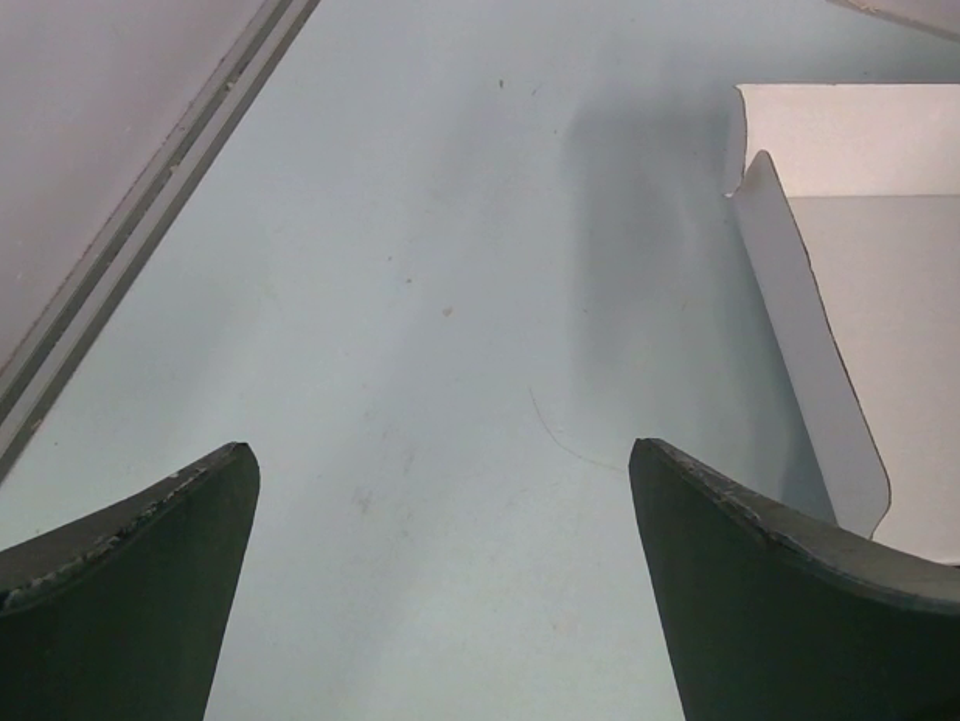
Question: Where should a robot be, right or left of the box lid at (935, 327), to push it away from the side edge of the picture it's nearest?
Answer: right

Question: To line the box lid at (935, 327) up vertically with the metal frame rail at (97, 297) in the picture, must the box lid at (935, 327) slide to the right?
Answer: no

